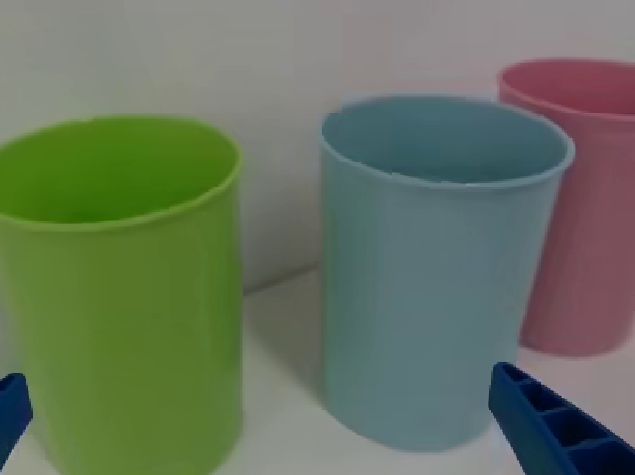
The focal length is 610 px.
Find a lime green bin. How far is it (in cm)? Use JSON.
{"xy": [115, 297], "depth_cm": 32.9}
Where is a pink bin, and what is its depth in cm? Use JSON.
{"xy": [587, 195], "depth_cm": 45.8}
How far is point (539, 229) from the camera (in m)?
0.376
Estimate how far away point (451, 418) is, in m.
0.432
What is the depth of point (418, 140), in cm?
48.3
